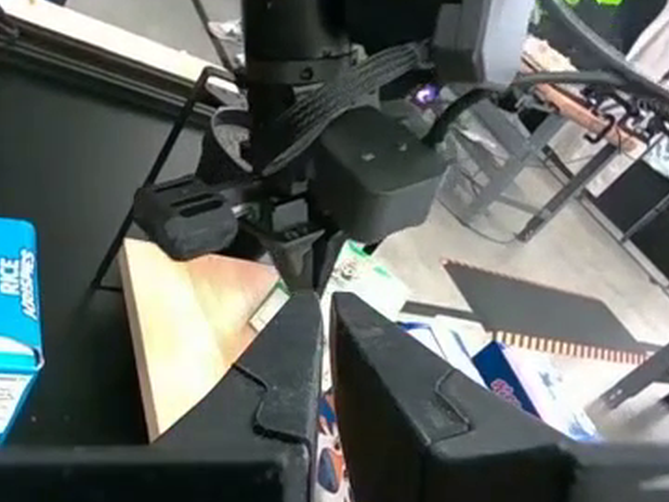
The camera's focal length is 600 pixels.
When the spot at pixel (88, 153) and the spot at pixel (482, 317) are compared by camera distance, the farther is the spot at pixel (482, 317).
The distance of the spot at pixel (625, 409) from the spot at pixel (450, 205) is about 135 centimetres.
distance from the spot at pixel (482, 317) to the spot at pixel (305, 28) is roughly 256 centimetres
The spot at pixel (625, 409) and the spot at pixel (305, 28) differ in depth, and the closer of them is the spot at pixel (305, 28).
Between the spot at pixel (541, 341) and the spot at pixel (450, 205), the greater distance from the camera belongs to the spot at pixel (450, 205).
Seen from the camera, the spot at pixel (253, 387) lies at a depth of 7 centimetres.
